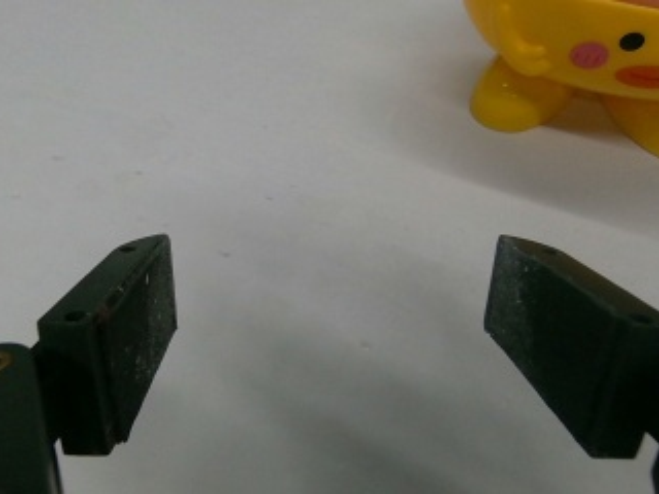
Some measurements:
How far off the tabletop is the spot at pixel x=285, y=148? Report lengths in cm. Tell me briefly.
It's 0.0 centimetres up.
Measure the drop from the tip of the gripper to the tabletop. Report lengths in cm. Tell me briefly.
The tips are 2.8 centimetres up.
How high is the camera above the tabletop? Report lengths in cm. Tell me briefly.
The camera is at 12.7 centimetres.
